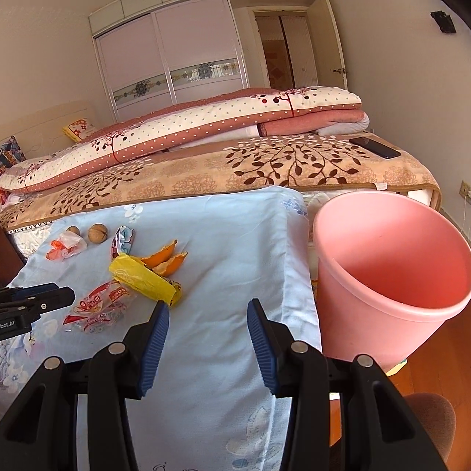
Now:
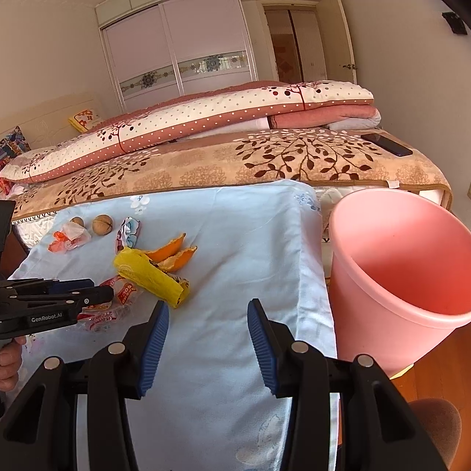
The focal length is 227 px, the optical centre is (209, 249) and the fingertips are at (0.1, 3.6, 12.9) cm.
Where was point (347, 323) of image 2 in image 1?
[333, 321]
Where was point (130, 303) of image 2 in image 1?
[124, 306]
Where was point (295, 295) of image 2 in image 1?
[280, 295]
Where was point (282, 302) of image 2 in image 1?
[266, 301]
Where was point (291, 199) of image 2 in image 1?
[278, 205]
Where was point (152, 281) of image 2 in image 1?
[146, 284]
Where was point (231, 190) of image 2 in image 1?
[221, 198]
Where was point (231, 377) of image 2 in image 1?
[219, 373]
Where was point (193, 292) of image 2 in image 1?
[184, 295]
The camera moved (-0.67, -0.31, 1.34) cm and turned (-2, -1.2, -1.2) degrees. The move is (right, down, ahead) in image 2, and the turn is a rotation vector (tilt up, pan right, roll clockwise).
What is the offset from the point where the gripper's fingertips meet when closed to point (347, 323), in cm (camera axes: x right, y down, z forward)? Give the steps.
Match in image 1: (333, 321)
Lens distortion: too large to triangulate
Estimated depth ≈ 19.6 cm
Right of the camera ≈ 14.5 cm
Down from the camera ≈ 7.7 cm
From the fingertips = (right, down, depth) − fingertips = (14.5, 7.7, 19.6) − (0.1, 3.6, 12.9) = (14.4, 4.1, 6.7) cm
Between the fingers? no
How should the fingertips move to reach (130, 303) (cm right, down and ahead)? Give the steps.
Match in image 1: (124, 306)
Lens distortion: small
Without the rotation = (124, 306) rotated by (2, 1.2, 1.2) degrees = (129, 296)
Shift in y = 296 − 303 = -7 px, too small to triangulate
Estimated depth ≈ 22.8 cm
Right of the camera ≈ -8.4 cm
Down from the camera ≈ 5.8 cm
From the fingertips = (right, down, depth) − fingertips = (-8.4, 5.8, 22.8) − (0.1, 3.6, 12.9) = (-8.5, 2.2, 9.9) cm
Between the fingers? no
